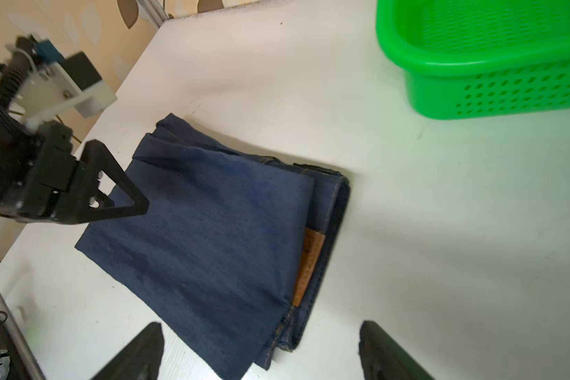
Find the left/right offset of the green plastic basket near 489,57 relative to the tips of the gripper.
right by 14.8 cm
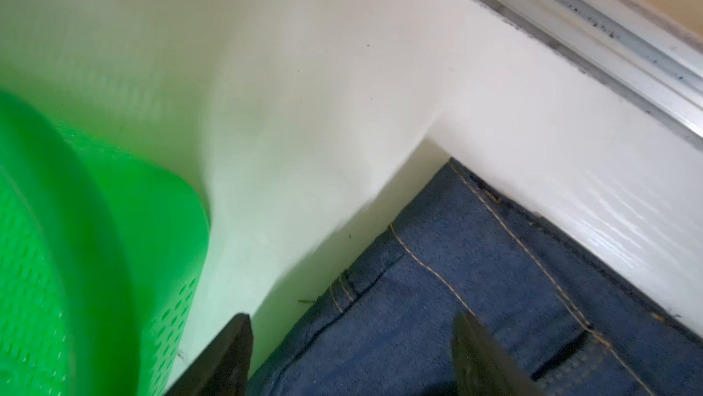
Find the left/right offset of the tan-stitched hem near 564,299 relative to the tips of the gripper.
right by 9.8 cm
